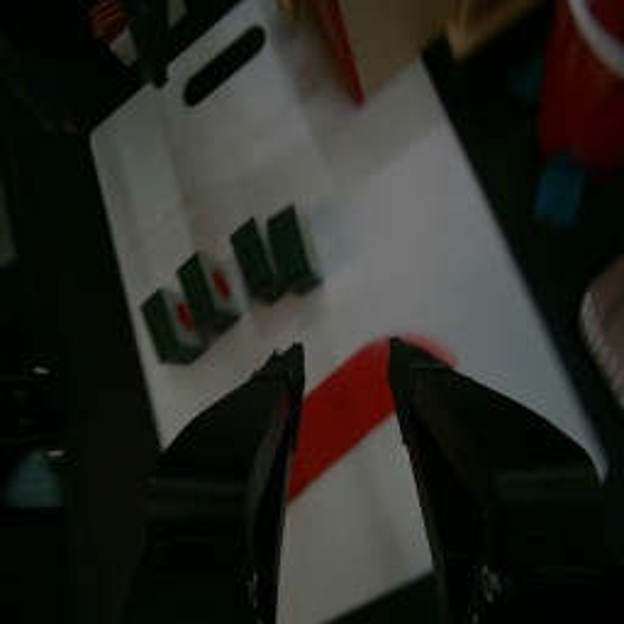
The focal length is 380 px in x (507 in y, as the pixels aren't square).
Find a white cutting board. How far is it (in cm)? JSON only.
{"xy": [398, 215], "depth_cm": 26.8}
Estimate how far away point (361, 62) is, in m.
0.257
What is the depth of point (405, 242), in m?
0.265
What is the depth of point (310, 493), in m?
0.266
